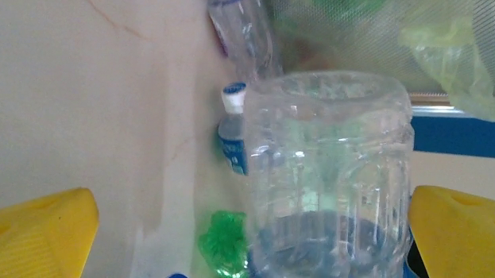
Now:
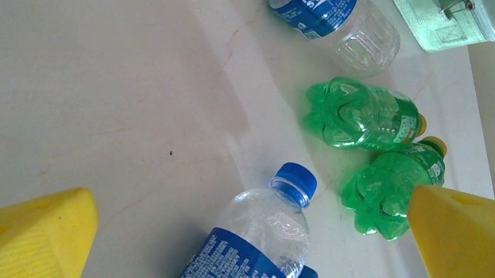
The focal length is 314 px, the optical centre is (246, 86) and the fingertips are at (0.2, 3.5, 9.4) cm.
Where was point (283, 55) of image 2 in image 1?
[208, 174]
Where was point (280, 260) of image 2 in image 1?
out of view
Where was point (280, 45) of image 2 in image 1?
[209, 165]
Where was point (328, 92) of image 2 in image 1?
[231, 222]
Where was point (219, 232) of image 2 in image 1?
out of view
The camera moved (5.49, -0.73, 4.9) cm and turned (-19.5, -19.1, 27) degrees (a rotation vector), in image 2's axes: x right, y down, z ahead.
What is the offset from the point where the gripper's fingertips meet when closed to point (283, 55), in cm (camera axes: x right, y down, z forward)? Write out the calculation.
Match in image 1: (208, 174)
Lens distortion: small
Without the rotation = (208, 174) rotated by (19.5, 19.1, -27) degrees = (330, 52)
Shift in x = 330 − 283 = 47 px
Pixels from centre = 330 − 246 = 84 px
Depth = (focal length × move right − pixels from centre × move ahead) ÷ shift = (314 × 5.49 − 84 × 4.9) ÷ 47 = (1723.86 − 411.6) ÷ 47 = 1312.26 ÷ 47 = 27.9 cm
Right of the camera = (x − centre x) × depth ÷ focal length = (283 − 246) × 27.9 ÷ 314 = 3.3 cm
Down from the camera = (y − centre y) × depth ÷ focal length = (55 − 86) × 27.9 ÷ 314 = -2.8 cm
Offset = (right, down, depth) − fingertips = (3.3, -2.8, 27.9) − (0.2, 3.5, 9.4) = (3.1, -6.3, 18.5) cm
Is that point where the fingertips would close? no
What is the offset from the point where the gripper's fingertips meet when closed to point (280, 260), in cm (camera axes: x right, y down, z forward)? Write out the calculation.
Match in image 1: out of view, so can't triangulate
Depth by eye ≈ 17.7 cm
Right of the camera = (x − centre x) × depth ÷ focal length = (280 − 246) × 17.7 ÷ 314 = 1.9 cm
Down from the camera = (y − centre y) × depth ÷ focal length = (260 − 86) × 17.7 ÷ 314 = 9.8 cm
Offset = (right, down, depth) − fingertips = (1.9, 9.8, 17.7) − (0.2, 3.5, 9.4) = (1.7, 6.3, 8.3) cm
Is that point where the fingertips would close? no
